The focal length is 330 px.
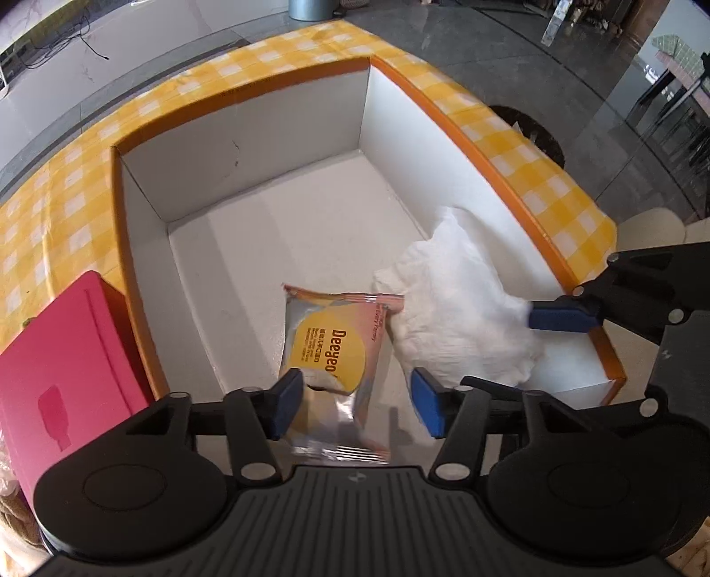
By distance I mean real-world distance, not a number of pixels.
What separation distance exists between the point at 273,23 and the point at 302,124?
147.2 centimetres

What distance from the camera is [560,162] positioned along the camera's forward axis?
1.971 ft

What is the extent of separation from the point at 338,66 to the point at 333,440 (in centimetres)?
25.1

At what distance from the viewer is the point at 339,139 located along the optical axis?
0.28 metres

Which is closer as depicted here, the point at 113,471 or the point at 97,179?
the point at 113,471

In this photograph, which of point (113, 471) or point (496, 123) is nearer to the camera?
point (113, 471)

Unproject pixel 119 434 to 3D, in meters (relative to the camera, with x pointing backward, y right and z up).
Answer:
(-0.060, -0.059, -0.034)

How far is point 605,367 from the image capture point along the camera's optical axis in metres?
0.15

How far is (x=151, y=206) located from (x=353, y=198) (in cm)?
16.9

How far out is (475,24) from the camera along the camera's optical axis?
1.32 m

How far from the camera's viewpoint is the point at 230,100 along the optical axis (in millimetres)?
176

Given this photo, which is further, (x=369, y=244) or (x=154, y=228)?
(x=369, y=244)

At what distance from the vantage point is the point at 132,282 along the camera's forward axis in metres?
0.13

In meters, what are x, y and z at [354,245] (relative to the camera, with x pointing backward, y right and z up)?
(-0.261, -0.003, 0.041)

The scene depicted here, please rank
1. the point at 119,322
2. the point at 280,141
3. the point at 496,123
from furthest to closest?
1. the point at 496,123
2. the point at 280,141
3. the point at 119,322

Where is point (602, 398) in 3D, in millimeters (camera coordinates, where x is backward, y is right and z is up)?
(-141, 136, -57)

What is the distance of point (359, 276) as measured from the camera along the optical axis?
0.829ft

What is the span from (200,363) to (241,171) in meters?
0.15

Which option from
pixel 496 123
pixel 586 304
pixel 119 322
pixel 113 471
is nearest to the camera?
pixel 113 471

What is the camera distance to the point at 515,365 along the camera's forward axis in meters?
0.18

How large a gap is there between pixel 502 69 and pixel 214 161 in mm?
1514

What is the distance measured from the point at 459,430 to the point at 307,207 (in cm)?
23.1

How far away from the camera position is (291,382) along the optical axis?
0.12 metres
